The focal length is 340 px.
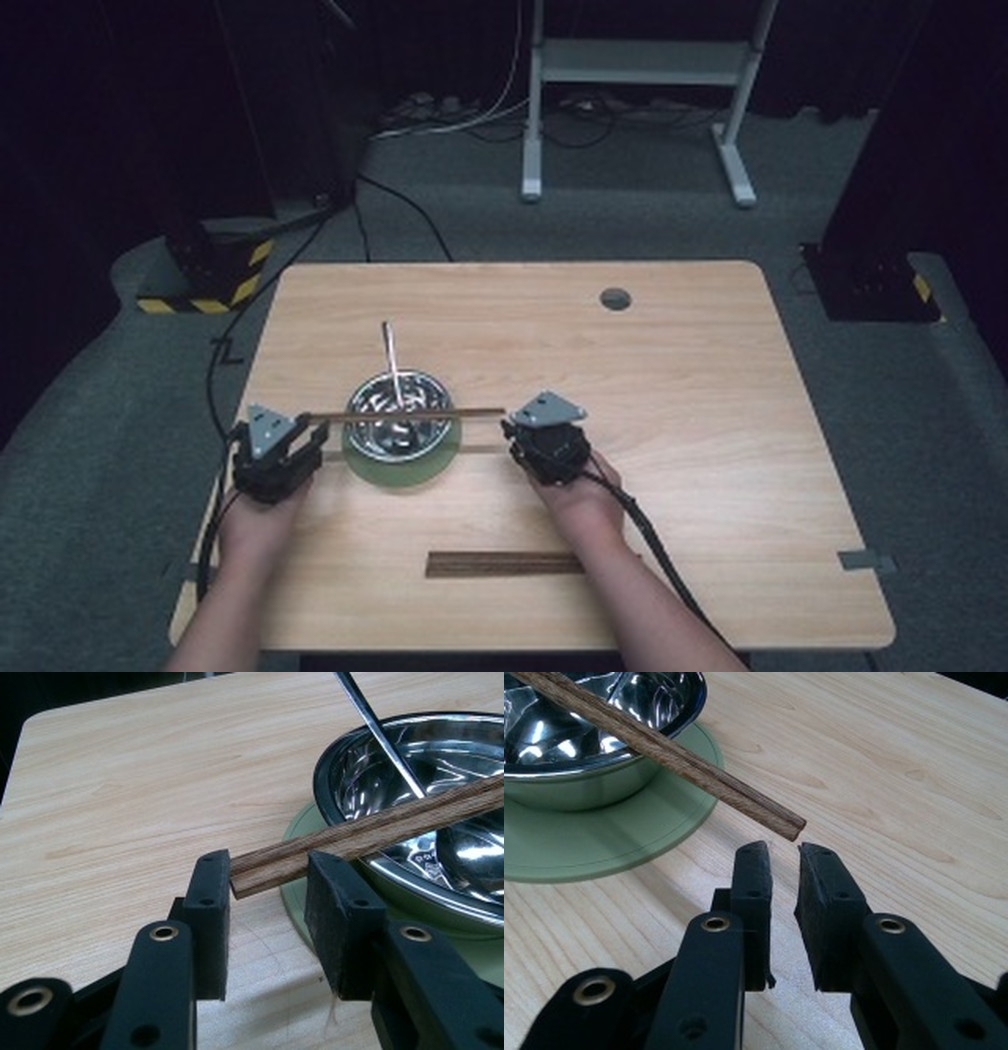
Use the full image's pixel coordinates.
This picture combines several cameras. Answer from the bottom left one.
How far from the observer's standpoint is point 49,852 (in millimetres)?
201

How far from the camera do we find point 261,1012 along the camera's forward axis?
13.4cm

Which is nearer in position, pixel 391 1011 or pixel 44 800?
pixel 391 1011

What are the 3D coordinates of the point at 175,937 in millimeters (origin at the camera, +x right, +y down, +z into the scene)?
(-15, 15, 68)

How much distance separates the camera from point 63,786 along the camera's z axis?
24.9 centimetres

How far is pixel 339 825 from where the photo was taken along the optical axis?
0.117 metres

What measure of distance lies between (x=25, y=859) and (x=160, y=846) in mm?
81

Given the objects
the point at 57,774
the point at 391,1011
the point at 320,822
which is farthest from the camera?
the point at 57,774

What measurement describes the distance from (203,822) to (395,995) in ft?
0.542

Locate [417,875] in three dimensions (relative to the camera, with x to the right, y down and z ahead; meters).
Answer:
(0.053, 0.005, 0.111)

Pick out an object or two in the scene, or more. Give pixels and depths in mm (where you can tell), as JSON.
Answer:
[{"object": "thin wooden stick", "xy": [411, 810]}, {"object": "metal spoon", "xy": [382, 735], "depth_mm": 176}, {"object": "steel bowl", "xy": [340, 749], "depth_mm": 168}]

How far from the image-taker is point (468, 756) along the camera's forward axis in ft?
0.602

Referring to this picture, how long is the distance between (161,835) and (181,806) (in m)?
0.028

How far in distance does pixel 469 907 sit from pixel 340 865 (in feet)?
0.140

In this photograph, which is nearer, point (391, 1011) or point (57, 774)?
point (391, 1011)

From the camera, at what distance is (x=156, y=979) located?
0.185 feet

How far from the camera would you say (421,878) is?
11.0cm

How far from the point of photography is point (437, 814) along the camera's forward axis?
0.411 ft
